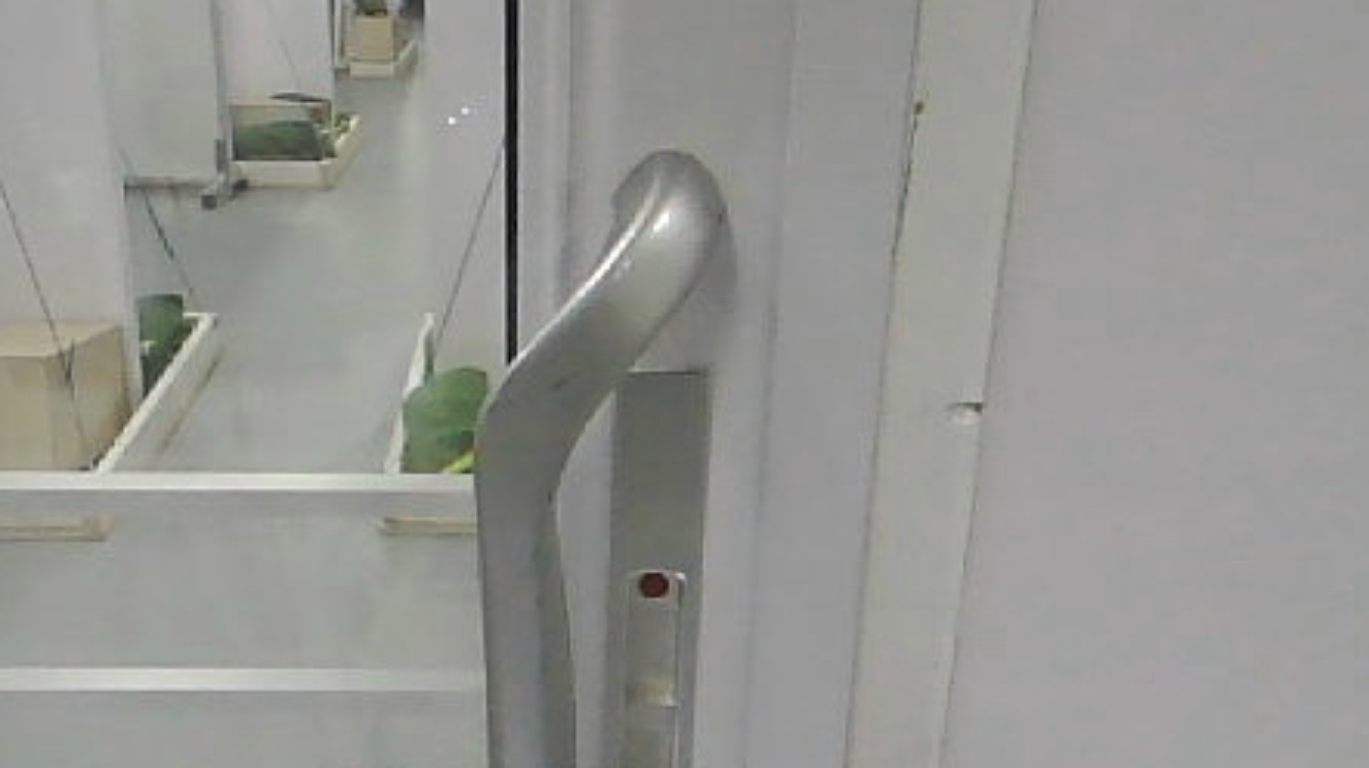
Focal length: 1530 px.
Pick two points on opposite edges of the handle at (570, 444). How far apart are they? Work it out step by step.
True size: about 16.5 cm
Opposite edges: (486, 741), (654, 155)
Size in the image = sqrt((654 - 486)^2 + (741 - 155)^2) = 610 px
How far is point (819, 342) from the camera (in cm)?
43.2
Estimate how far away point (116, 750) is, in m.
0.499
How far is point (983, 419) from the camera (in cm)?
45.5
